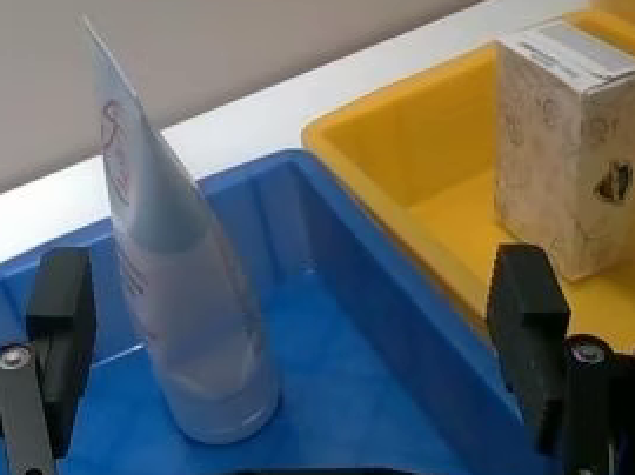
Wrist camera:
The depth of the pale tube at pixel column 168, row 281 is 0.32 meters.
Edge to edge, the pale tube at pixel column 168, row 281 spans 0.04 meters.
